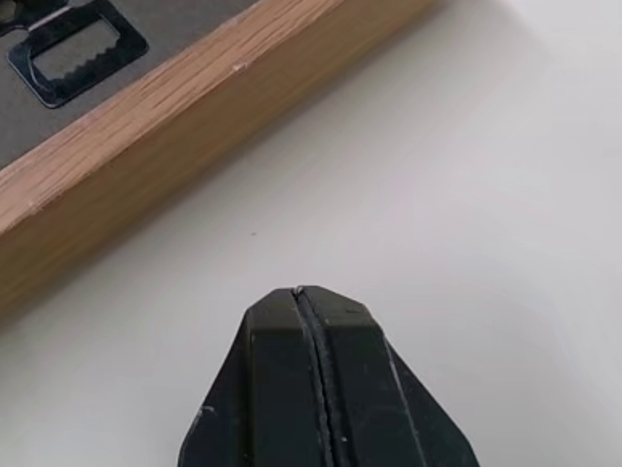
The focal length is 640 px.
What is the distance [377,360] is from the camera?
7.2 cm

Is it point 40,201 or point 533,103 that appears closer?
point 40,201

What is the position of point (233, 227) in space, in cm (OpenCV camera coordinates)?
(-1.6, -0.1, 12.6)

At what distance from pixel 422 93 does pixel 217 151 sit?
50 millimetres

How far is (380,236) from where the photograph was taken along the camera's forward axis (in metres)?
0.129

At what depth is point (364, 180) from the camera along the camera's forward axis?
13.4 cm

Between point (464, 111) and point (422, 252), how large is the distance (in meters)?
0.037

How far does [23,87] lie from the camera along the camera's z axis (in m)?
0.112

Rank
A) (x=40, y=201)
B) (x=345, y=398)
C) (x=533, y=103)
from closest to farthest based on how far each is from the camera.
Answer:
(x=345, y=398) → (x=40, y=201) → (x=533, y=103)

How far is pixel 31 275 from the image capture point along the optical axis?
0.107 m

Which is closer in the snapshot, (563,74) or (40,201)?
(40,201)

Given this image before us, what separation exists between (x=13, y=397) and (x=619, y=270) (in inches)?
4.68

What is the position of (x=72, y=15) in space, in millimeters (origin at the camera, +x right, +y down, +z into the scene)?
(-47, -44, 122)

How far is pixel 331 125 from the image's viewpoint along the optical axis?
5.46 inches

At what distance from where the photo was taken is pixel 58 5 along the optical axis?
12.2 centimetres

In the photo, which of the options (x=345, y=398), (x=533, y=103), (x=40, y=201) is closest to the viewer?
(x=345, y=398)

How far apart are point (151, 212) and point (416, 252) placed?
0.053 m

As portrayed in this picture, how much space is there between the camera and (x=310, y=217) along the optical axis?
0.129m

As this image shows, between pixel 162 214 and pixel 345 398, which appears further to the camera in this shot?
pixel 162 214

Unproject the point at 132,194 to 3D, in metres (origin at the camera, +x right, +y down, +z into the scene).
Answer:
(-0.033, -0.007, 0.114)

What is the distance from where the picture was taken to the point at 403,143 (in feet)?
0.457

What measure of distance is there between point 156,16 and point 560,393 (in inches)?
4.12

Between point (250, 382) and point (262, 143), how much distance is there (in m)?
0.076
